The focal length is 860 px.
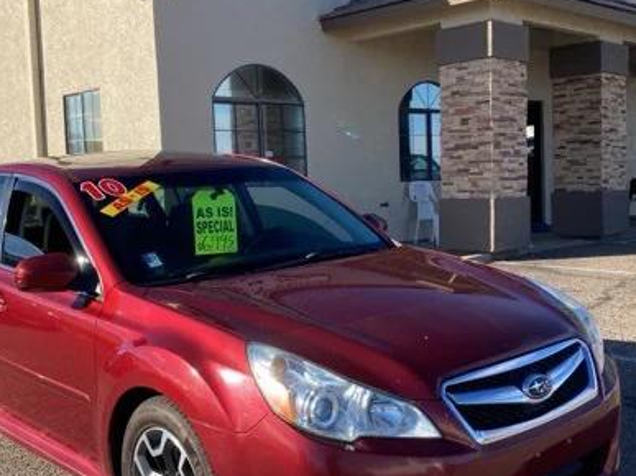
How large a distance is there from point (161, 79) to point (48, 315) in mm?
7886

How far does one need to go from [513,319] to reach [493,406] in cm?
47

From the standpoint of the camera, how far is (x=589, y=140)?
13.9m

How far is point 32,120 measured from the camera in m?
13.4

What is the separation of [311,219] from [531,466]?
76.5 inches

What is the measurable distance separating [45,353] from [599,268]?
8.15 m

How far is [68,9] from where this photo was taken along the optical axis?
12.6m

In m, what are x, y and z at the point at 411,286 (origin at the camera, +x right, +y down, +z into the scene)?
(0.38, 0.20, 3.53)

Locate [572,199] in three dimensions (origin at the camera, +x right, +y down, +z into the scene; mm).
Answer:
(4227, -639, 14372)

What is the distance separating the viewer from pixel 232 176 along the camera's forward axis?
438 cm

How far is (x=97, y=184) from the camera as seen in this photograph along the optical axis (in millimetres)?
4005

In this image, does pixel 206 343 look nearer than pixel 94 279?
Yes

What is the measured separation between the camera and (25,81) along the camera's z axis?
1361 cm

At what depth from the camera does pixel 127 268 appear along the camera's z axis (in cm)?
357

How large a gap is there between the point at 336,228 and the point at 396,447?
75.0 inches

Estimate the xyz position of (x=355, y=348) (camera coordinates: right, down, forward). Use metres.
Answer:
(0.13, 0.37, 2.87)

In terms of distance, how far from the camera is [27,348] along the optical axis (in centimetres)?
388

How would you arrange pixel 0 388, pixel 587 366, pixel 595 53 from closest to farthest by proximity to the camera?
pixel 587 366 → pixel 0 388 → pixel 595 53

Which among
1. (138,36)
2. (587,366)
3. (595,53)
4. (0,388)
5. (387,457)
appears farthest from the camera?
(595,53)

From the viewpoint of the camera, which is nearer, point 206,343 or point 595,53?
point 206,343

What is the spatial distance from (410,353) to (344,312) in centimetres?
37

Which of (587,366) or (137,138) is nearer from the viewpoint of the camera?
(587,366)

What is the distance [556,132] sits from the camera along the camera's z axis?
567 inches
